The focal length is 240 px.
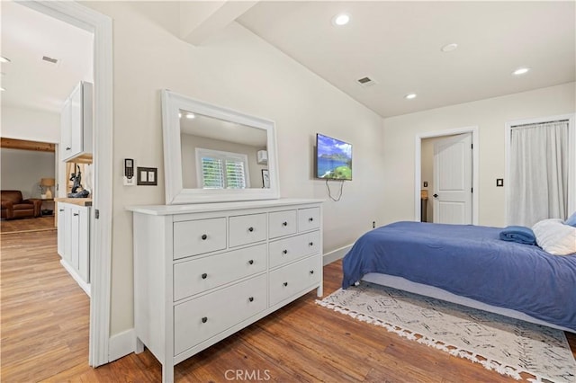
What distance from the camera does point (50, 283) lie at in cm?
268

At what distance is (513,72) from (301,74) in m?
2.75

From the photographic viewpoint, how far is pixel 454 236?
2357mm

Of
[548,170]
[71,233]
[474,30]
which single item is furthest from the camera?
[548,170]

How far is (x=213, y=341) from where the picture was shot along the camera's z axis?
151 cm

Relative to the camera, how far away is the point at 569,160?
3.51 meters

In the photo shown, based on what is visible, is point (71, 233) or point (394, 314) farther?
point (71, 233)

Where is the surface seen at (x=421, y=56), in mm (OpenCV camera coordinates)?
(1529, -1549, 2799)

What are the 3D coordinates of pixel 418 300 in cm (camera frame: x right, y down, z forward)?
(124, 105, 234)

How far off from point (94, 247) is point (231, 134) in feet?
4.20

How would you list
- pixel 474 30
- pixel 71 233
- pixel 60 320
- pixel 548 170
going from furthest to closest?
pixel 548 170
pixel 71 233
pixel 474 30
pixel 60 320

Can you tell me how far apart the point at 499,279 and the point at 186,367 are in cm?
226

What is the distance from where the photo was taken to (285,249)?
2.03 metres

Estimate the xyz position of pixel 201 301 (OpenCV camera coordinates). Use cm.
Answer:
(-51, 65, 145)

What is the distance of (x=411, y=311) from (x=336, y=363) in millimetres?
1011

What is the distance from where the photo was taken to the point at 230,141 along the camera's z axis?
2154 millimetres

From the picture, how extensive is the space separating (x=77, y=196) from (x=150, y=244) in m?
2.56

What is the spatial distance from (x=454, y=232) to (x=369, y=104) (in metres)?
2.68

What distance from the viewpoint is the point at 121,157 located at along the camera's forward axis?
1.57 meters

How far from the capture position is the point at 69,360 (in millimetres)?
1515

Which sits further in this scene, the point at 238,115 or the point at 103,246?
the point at 238,115

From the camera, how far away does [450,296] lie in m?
2.07
